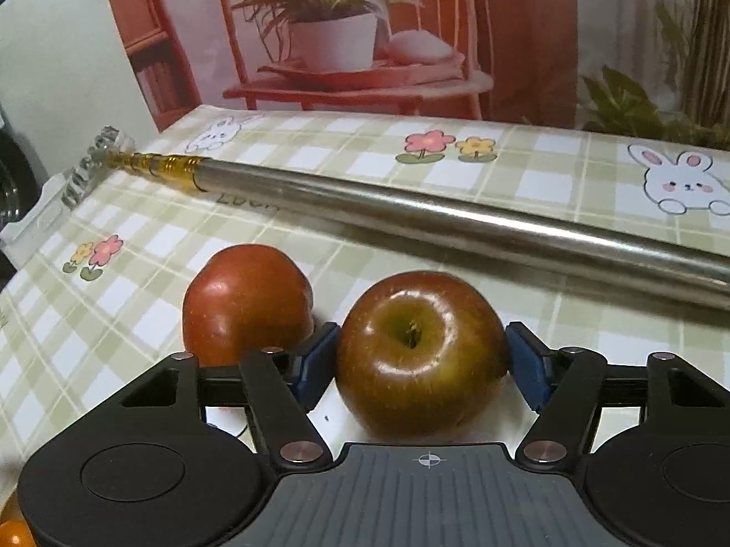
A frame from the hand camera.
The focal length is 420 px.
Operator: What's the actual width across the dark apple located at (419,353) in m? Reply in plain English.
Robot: Around 0.050 metres, I'd say.
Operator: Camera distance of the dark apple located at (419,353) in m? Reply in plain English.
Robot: 0.113 metres, roughly.
